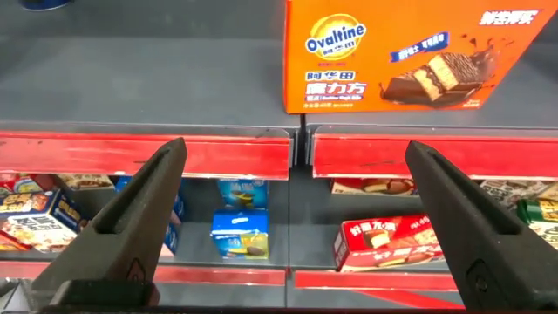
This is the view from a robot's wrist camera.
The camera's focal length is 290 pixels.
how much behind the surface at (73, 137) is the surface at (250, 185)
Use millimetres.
by 331 millimetres
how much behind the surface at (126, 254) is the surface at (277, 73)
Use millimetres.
by 221 millimetres
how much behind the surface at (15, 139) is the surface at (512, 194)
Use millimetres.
by 357 millimetres
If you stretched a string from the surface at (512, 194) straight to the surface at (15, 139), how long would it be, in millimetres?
817 millimetres or so.
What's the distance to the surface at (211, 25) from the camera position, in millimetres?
The depth is 358 millimetres.
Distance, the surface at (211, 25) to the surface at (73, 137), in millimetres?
About 209 millimetres apart.
